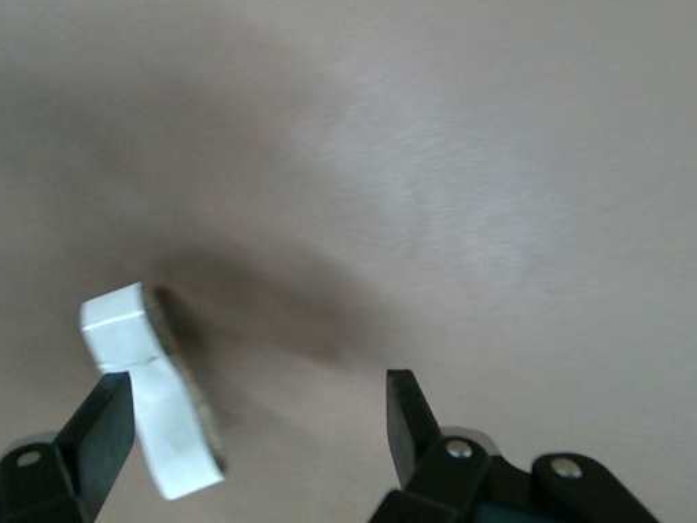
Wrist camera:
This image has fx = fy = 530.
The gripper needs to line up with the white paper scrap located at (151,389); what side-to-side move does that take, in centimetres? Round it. left: 3 cm
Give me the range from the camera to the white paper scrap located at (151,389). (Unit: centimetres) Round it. 16 cm
